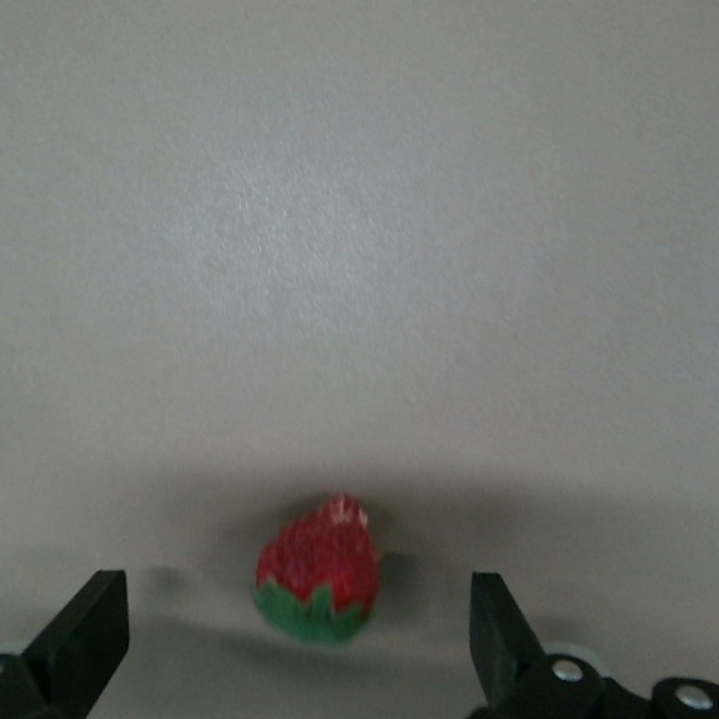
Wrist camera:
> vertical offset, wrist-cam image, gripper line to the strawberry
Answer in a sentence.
In the gripper frame, the vertical correction needed to align with the strawberry is 0.6 inches up.
